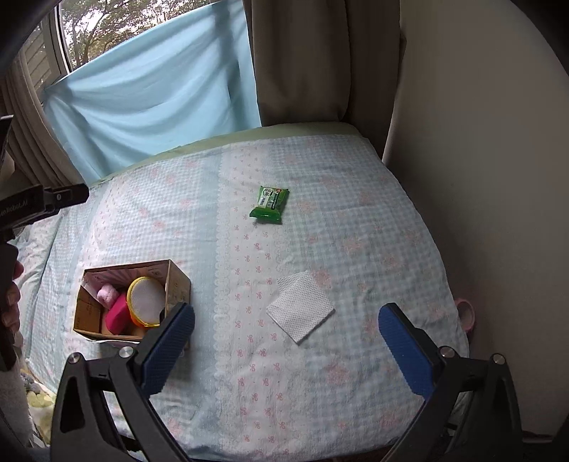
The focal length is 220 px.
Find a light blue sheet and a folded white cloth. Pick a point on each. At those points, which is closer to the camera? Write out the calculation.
Light blue sheet: at (149, 103), depth ≈ 75.9 cm
Folded white cloth: at (301, 306), depth ≈ 41.8 cm
Depths: 41.8 < 75.9
Closer: folded white cloth
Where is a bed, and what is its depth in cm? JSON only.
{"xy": [355, 220], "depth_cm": 51.6}
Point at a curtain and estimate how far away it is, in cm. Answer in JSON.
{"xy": [302, 60], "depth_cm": 58.2}
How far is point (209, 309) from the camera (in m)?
0.434
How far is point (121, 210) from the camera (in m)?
0.635
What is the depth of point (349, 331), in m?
0.379
